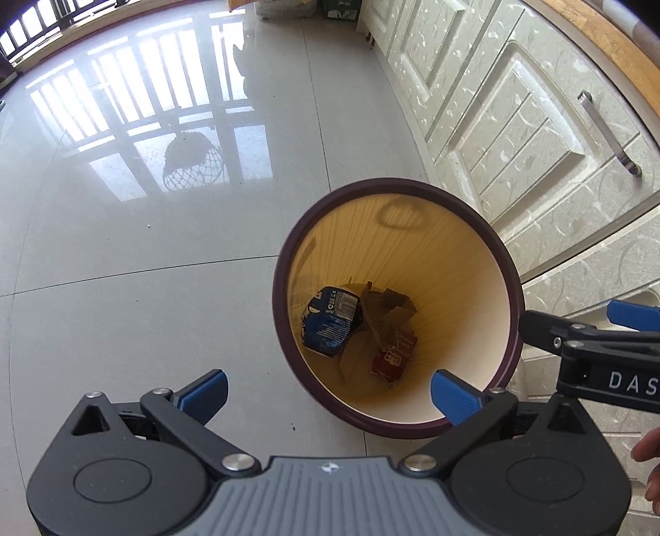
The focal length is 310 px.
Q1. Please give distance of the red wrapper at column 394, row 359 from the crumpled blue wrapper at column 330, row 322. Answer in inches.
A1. A straight line from the red wrapper at column 394, row 359 to the crumpled blue wrapper at column 330, row 322 would be 4.8 in long.

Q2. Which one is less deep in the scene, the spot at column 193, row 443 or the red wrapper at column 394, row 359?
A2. Depth-wise, of the spot at column 193, row 443 and the red wrapper at column 394, row 359, the nearer is the spot at column 193, row 443.

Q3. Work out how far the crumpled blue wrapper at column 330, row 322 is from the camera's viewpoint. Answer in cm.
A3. From the lens, the crumpled blue wrapper at column 330, row 322 is about 45.7 cm away.

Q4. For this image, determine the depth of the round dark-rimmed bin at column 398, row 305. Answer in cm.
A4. The round dark-rimmed bin at column 398, row 305 lies at roughly 48.2 cm from the camera.

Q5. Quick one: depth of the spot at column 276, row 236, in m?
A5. In camera coordinates, the spot at column 276, row 236 has a depth of 0.545 m.

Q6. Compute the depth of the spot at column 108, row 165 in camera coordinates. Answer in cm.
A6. Relative to the camera, the spot at column 108, row 165 sits at a depth of 55.3 cm.

